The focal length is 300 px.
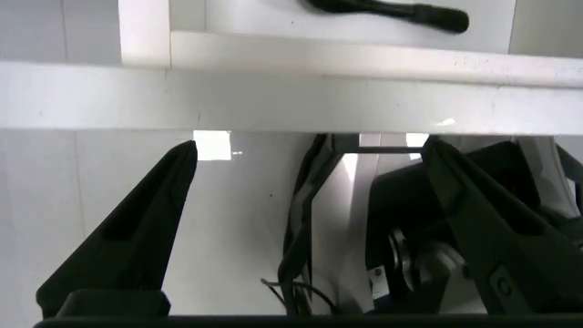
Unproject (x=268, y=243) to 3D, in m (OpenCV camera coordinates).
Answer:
(-0.048, 0.169, 0.682)

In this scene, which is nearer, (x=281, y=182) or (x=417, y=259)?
(x=417, y=259)

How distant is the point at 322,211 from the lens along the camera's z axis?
1.351ft

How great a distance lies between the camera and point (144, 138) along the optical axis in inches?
23.89

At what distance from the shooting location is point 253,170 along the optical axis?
637mm

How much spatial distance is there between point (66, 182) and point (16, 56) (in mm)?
240

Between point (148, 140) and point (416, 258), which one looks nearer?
point (416, 258)

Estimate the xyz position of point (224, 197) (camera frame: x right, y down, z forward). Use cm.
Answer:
(-13.8, 5.9, 64.0)

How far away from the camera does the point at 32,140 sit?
1.852 feet

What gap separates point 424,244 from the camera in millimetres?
433

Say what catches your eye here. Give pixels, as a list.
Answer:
- black spoon (392, 11)

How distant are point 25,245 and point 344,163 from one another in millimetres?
668

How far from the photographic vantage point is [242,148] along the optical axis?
623mm

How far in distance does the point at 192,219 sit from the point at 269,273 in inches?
8.76

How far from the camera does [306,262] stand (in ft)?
1.494

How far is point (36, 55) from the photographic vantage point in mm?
533

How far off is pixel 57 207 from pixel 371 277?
24.28 inches
